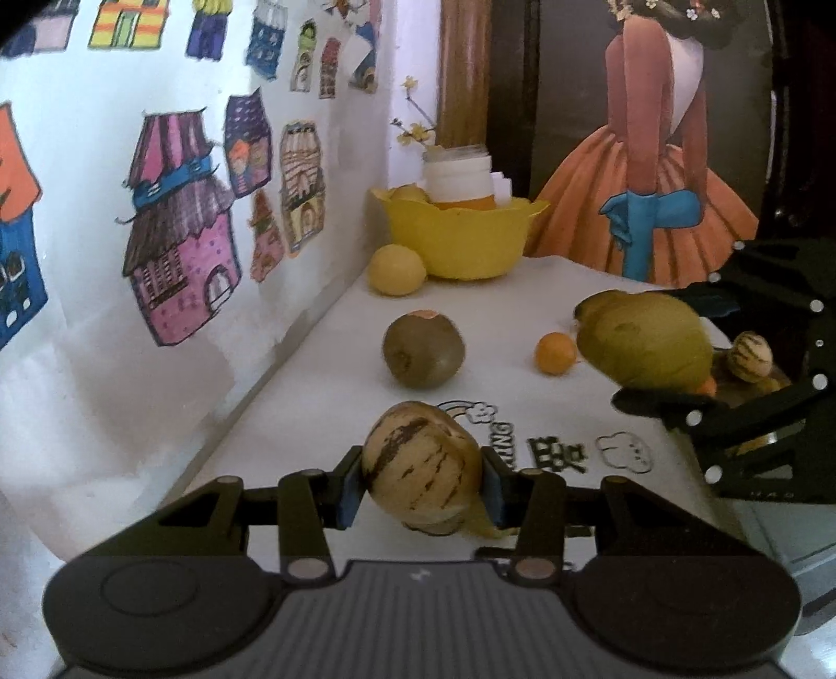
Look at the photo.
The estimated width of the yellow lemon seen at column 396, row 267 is 6.1 cm.
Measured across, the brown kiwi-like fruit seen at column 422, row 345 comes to 5.4 cm.
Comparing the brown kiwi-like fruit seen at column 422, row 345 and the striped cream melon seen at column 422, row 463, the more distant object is the brown kiwi-like fruit.
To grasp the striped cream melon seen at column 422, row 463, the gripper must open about 4.4 cm.
